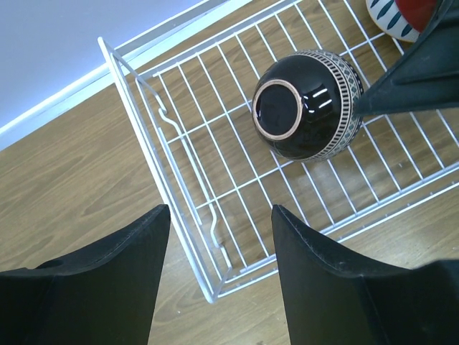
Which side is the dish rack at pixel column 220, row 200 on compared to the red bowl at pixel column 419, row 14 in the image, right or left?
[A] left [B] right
A
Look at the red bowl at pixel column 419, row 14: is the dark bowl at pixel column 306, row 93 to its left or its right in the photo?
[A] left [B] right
A
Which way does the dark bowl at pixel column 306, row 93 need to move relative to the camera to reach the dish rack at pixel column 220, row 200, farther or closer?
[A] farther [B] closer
A
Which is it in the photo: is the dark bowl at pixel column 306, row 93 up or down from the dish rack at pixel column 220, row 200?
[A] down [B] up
B
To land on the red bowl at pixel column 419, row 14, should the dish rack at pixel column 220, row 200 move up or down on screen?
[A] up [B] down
A
